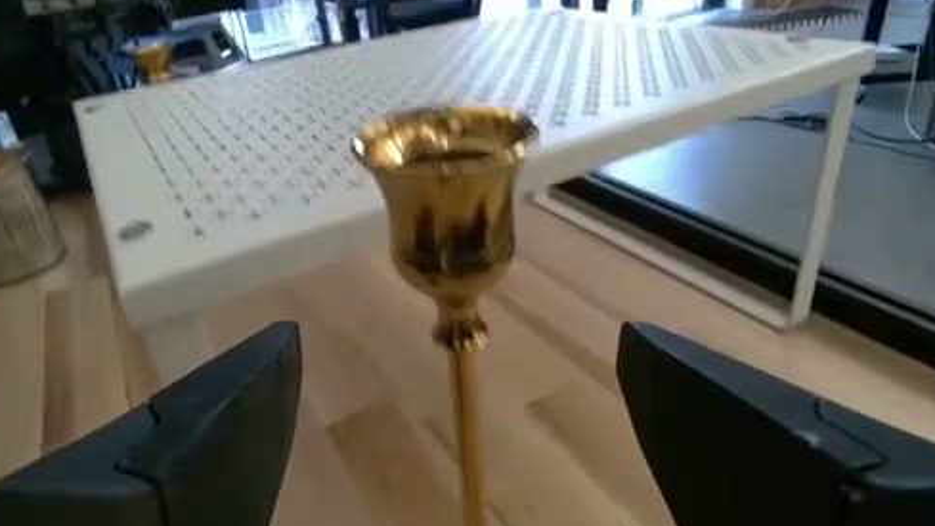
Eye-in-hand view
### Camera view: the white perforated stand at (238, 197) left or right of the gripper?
left

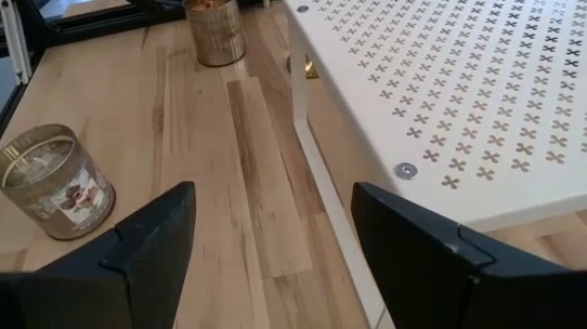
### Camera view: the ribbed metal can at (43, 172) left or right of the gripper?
left

